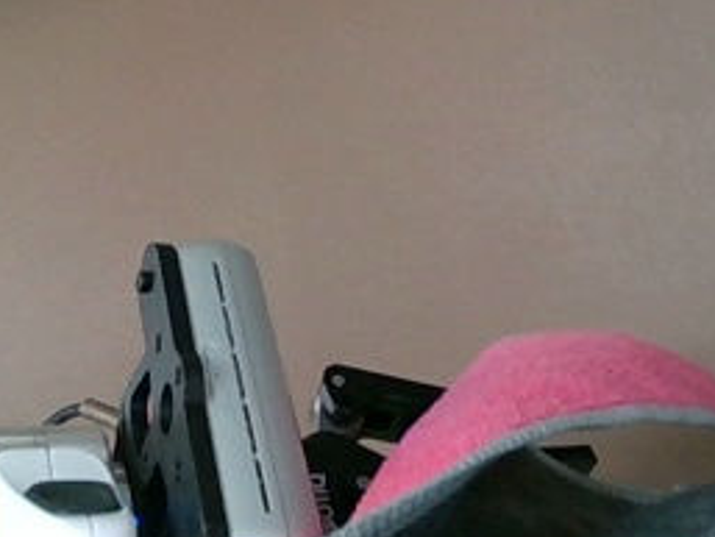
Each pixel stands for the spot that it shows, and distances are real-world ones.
The direct distance between the spot at pixel 87,76 and the spot at pixel 538,121 works out to 34.7 cm.
The distance from the camera to the spot at pixel 538,121 is 57.5 cm.
The spot at pixel 296,162 lies at roughly 65.8 cm from the camera.
From the viewpoint of this photo, the spot at pixel 1,15 is 80.9 cm away.
A string stretched from the spot at pixel 185,293 to the spot at pixel 318,118 would measure 38.3 cm.
The camera sees the spot at pixel 318,118 at a depth of 65.0 cm.
The spot at pixel 87,76 is at a depth of 75.8 cm.
